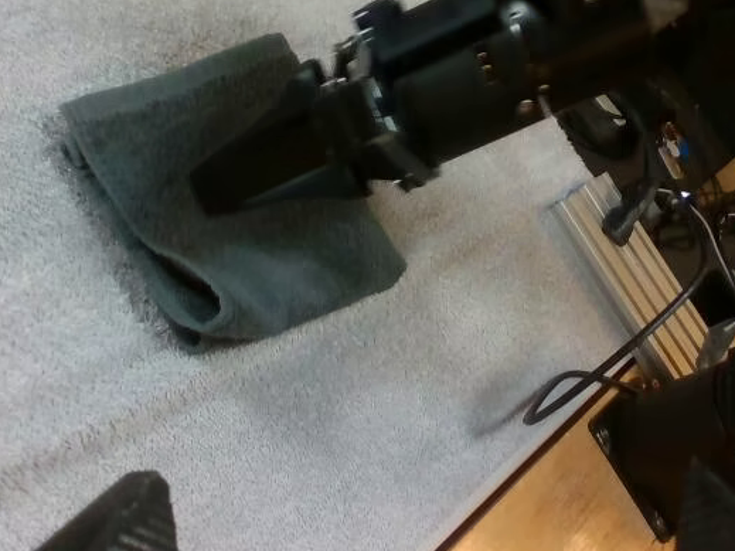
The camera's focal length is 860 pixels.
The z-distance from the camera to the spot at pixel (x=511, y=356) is 55.4 centimetres.
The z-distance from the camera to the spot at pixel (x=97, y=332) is 40.3 centimetres.
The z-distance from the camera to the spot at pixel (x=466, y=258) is 56.9 centimetres.
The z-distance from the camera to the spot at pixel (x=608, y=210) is 63.1 centimetres.
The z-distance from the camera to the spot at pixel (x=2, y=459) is 35.7 centimetres.
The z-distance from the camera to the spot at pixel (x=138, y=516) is 8.8 centimetres.
